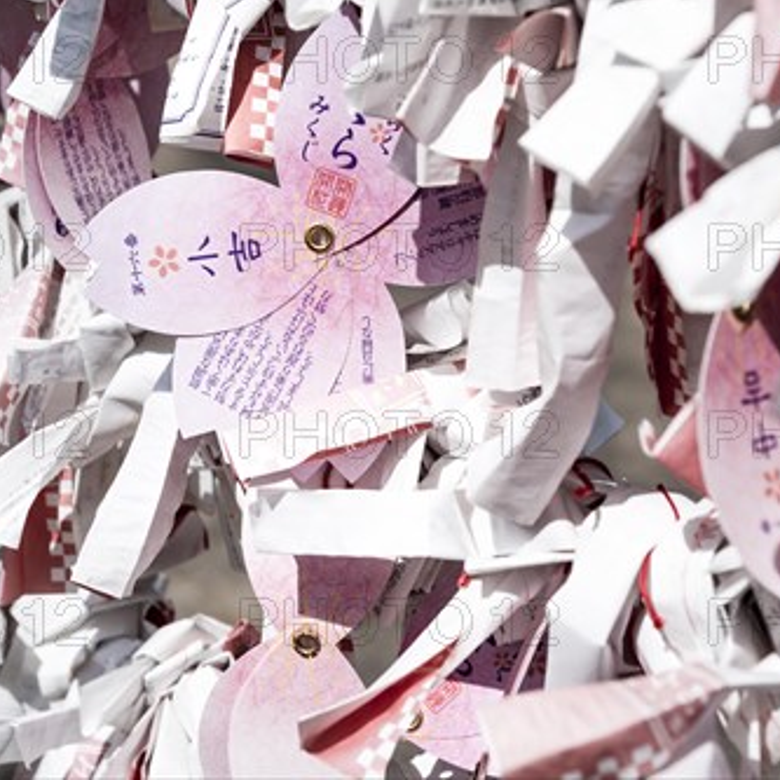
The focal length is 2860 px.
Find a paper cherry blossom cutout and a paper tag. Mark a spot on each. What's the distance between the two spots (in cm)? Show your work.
Paper cherry blossom cutout: at (282, 254), depth ≈ 74.5 cm
Paper tag: at (760, 453), depth ≈ 64.0 cm
Difference across the image ≈ 12.3 cm
Depth difference = 74.5 − 64.0 = 10.5 cm
Total distance = √(difference across the image² + depth difference²) = √(12.3² + 10.5²) = 16.2 cm
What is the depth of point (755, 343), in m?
0.642
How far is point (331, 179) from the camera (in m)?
0.738
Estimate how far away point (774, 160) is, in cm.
61.7
